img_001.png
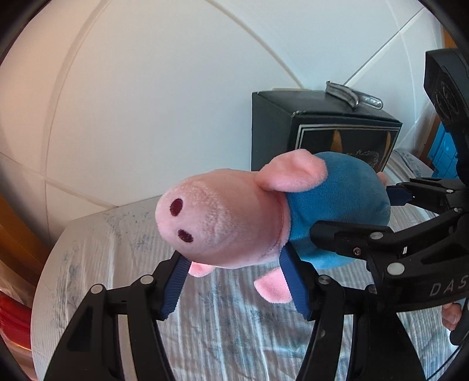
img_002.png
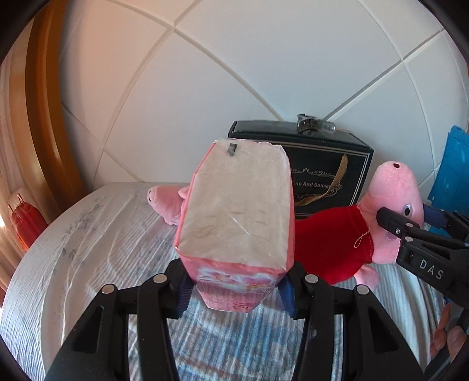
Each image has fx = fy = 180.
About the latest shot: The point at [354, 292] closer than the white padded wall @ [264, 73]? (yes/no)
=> Yes.
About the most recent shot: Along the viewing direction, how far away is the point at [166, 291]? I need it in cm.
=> 7.1 centimeters.
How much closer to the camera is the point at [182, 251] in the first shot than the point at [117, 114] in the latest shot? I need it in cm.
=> 30.5 centimeters.
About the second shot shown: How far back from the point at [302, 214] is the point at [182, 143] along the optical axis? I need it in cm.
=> 7.8 centimeters.
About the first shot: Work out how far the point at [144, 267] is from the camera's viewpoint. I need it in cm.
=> 21.7 centimeters.
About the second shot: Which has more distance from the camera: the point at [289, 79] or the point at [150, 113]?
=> The point at [150, 113].
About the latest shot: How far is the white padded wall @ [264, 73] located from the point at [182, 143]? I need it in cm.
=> 25.8 centimeters.
